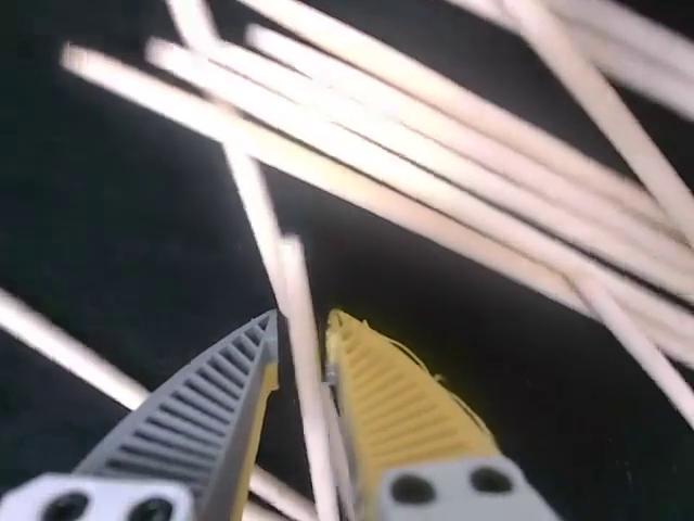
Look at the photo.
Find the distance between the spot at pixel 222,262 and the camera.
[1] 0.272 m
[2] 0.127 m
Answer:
2
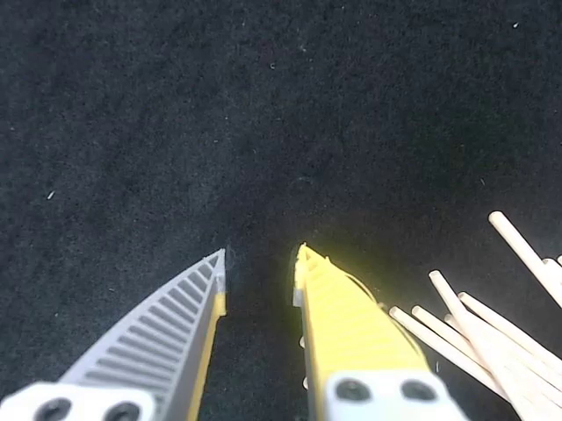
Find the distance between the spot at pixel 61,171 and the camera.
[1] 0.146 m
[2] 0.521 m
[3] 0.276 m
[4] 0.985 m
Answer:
1
